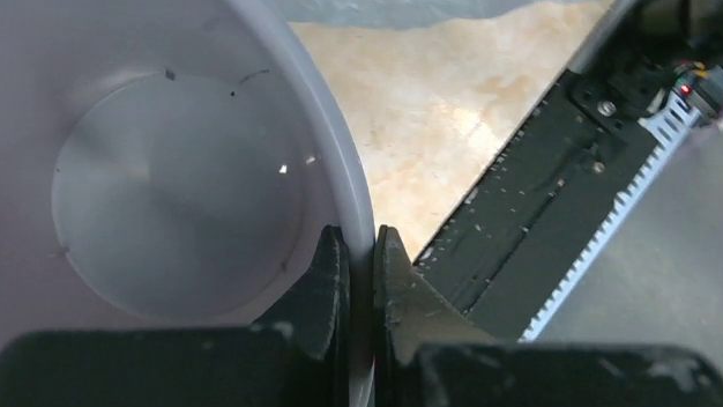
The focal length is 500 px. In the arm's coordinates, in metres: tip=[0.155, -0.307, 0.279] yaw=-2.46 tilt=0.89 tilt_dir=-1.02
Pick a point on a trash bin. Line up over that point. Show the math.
Trash bin: at (114, 168)
Where the gripper would land: (313, 191)
Error right in the picture ≈ -0.095 m
Error up in the picture ≈ 0.018 m
Picture right, in the arm's axes = (cos(yaw), sin(yaw)) = (cos(-2.46), sin(-2.46)) = (-0.777, -0.630)
Picture up, in the arm's axes = (-sin(yaw), cos(yaw)) = (0.630, -0.777)
Move = error right × picture right + error up × picture up = -0.095 × (-0.777, -0.630) + 0.018 × (0.630, -0.777) = (0.085, 0.046) m
Target = tip + move = (0.155, -0.307) + (0.085, 0.046) = (0.240, -0.261) m
Length of the move = √(0.085² + 0.046²) = 0.097 m
Lined up to begin with (within 0.02 m)? 0.097 ≥ 0.02, so no
